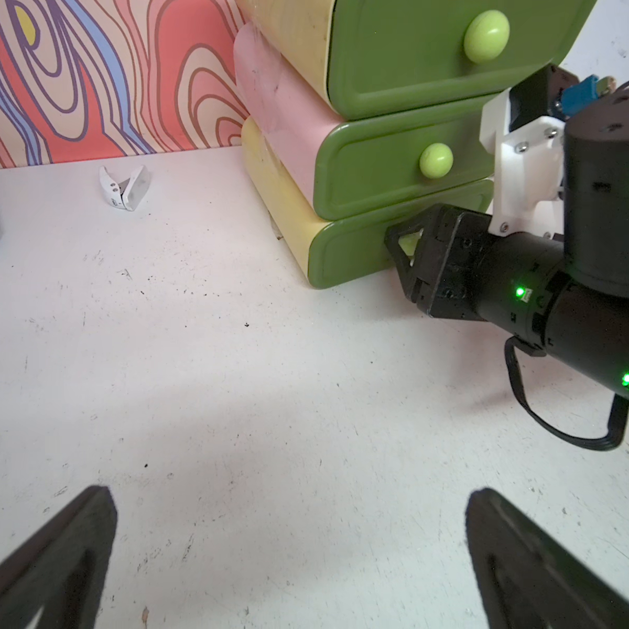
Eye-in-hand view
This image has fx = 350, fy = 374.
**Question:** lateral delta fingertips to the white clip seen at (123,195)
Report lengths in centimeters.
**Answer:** left: 19.2

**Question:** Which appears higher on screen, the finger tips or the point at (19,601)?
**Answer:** the finger tips

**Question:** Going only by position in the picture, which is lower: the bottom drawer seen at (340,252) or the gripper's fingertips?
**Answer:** the gripper's fingertips

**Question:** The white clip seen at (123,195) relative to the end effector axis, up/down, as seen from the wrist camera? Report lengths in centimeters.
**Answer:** up: 1.8

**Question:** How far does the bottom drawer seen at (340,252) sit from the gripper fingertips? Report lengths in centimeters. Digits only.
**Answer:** 23.5

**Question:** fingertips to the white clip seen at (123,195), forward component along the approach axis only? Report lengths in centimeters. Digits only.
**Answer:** 33.5

